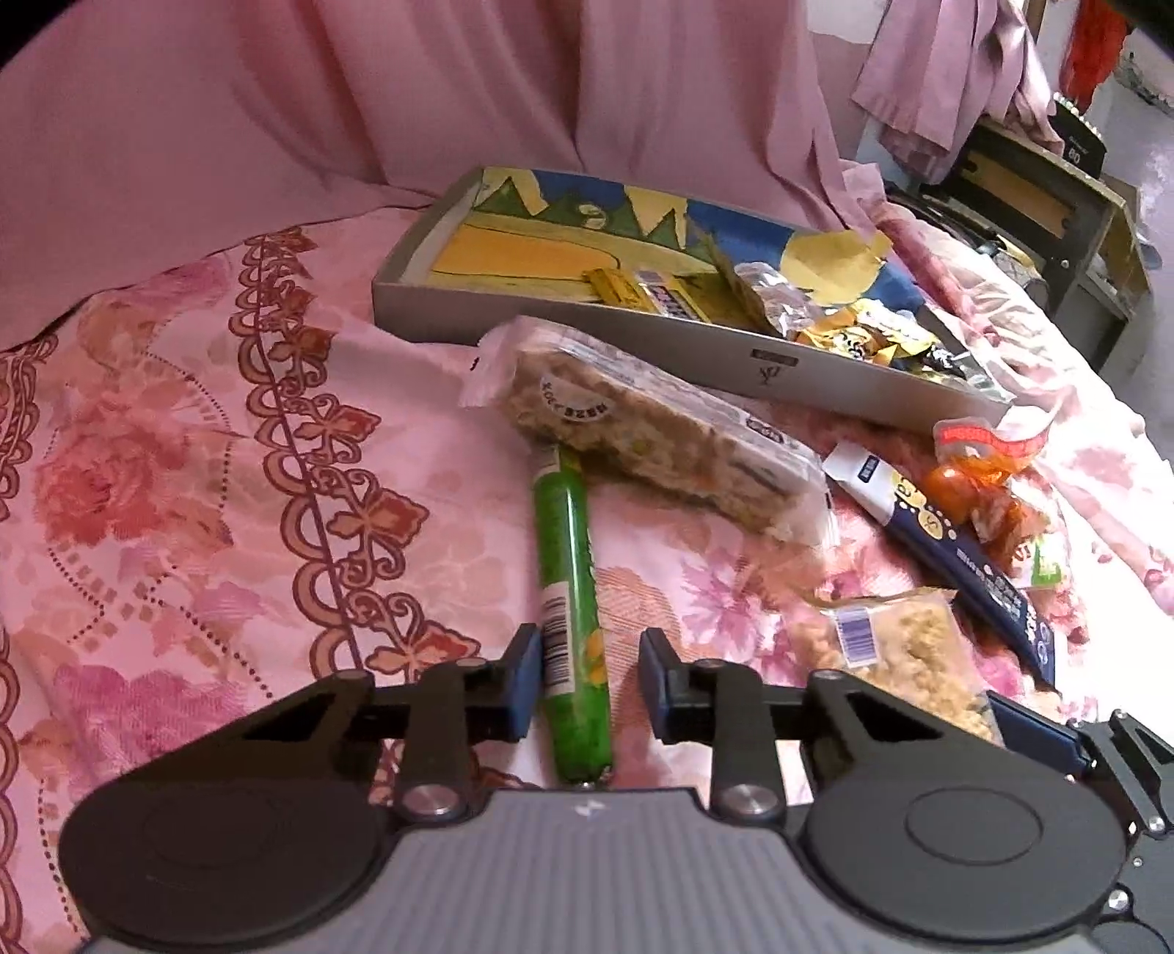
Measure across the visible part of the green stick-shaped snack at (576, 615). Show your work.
True size: about 1.7 cm
Opposite edges: (540, 617), (597, 614)
Size in the image = sqrt((597 - 540)^2 + (617 - 614)^2) = 57 px
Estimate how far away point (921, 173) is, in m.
0.70
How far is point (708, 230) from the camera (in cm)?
41.1
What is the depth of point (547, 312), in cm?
22.1
